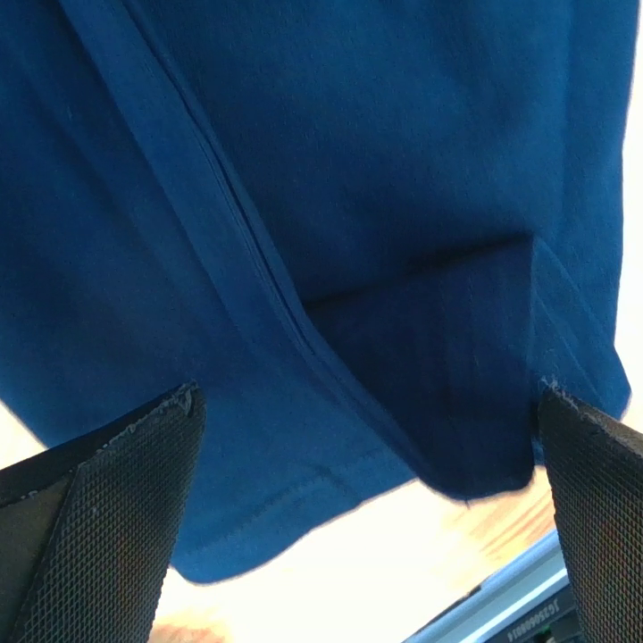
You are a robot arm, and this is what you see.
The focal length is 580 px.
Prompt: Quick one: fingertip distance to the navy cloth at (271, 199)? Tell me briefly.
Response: Roughly 0.056 meters.

